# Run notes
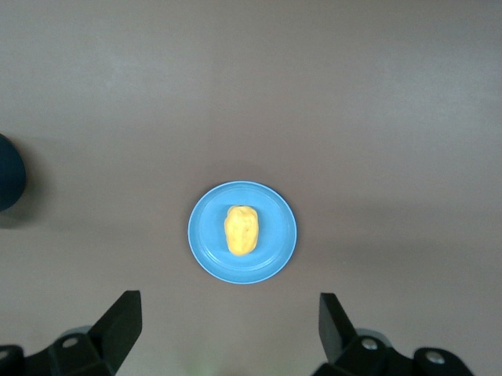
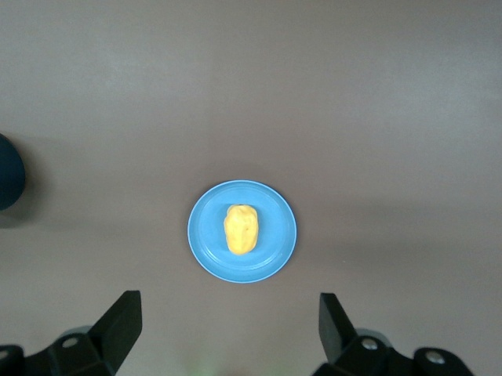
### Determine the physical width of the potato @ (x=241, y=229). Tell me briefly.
roughly 2.3 inches

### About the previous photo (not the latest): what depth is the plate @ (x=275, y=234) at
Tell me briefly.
Estimated at 22.3 inches.

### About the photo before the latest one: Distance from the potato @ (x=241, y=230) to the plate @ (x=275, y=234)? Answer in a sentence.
That's roughly 3.2 inches.

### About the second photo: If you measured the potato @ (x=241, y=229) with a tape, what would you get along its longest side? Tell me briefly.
close to 3.5 inches

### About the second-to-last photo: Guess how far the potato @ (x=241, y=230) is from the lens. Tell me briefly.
Depth: 20.4 inches.

